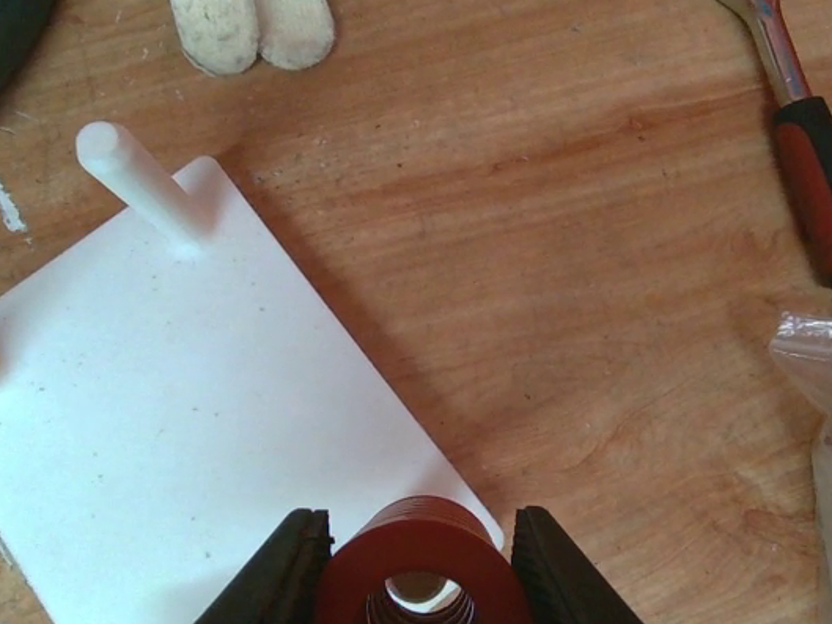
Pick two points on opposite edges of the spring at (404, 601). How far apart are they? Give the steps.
Actual span ≈ 2.8 cm
Opposite edges: (316, 601), (526, 601)
Span in the image = 526 − 316 = 210 px
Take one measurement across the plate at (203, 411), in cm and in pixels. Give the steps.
Actual span ≈ 12.0 cm
Opposite edges: (11, 557), (329, 310)
Span in the image = √((329 − 11)² + (557 − 310)²) = 403 px
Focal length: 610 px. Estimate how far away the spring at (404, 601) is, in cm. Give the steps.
Distance = focal length × actual span / span in the image = 610 × 2.8 / 210 = 8.1 cm
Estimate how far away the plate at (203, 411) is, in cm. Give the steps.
Distance = focal length × actual span / span in the image = 610 × 12.0 / 403 = 18.2 cm
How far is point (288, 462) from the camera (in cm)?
18.5
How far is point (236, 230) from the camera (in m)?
0.199
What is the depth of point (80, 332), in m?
0.193
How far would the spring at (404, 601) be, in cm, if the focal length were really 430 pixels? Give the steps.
Distance = focal length × actual span / span in the image = 430 × 2.8 / 210 = 5.7 cm
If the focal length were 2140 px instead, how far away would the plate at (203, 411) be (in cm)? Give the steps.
Distance = focal length × actual span / span in the image = 2140 × 12.0 / 403 = 63.7 cm
